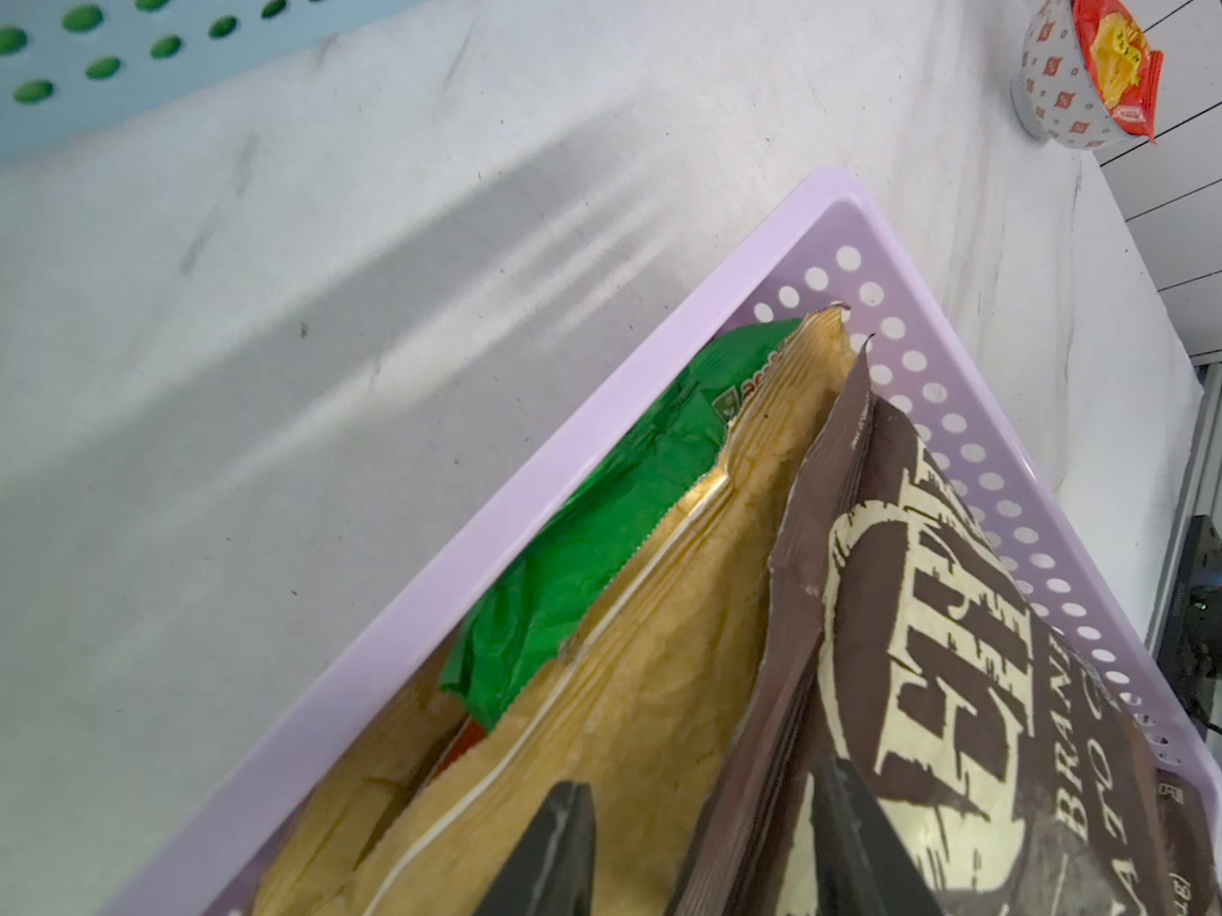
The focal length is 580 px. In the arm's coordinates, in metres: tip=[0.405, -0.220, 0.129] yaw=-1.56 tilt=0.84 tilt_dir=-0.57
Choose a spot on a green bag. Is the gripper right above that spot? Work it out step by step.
Green bag: pixel (526, 613)
Going straight down, the gripper lands at: (607, 764)
Offset right in the picture ≈ -0.012 m
Offset up in the picture ≈ 0.028 m
Picture right, in the arm's axes = (cos(yaw), sin(yaw)) = (cos(-1.56), sin(-1.56)) = (0.011, -1.000)
Picture up, in the arm's axes = (-sin(yaw), cos(yaw)) = (1.000, 0.011)
Move = offset right × picture right + offset up × picture up = -0.012 × (0.011, -1.000) + 0.028 × (1.000, 0.011) = (0.028, 0.012) m
Goal = tip + move = (0.405, -0.220) + (0.028, 0.012) = (0.433, -0.208) m
Distance to move = √(0.028² + 0.012²) = 0.030 m
Lined up (within 0.02 m)? 0.030 ≥ 0.02, so no
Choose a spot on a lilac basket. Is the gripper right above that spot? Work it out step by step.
Lilac basket: pixel (823, 253)
Going straight down, the gripper lands at: (607, 764)
Offset right in the picture ≈ 0.091 m
Offset up in the picture ≈ 0.144 m
Picture right, in the arm's axes = (cos(yaw), sin(yaw)) = (cos(-1.56), sin(-1.56)) = (0.011, -1.000)
Picture up, in the arm's axes = (-sin(yaw), cos(yaw)) = (1.000, 0.011)
Move = offset right × picture right + offset up × picture up = 0.091 × (0.011, -1.000) + 0.144 × (1.000, 0.011) = (0.145, -0.089) m
Goal = tip + move = (0.405, -0.220) + (0.145, -0.089) = (0.550, -0.309) m
Distance to move = √(0.145² + (-0.089)²) = 0.170 m
Lined up (within 0.02 m)? 0.170 ≥ 0.02, so no
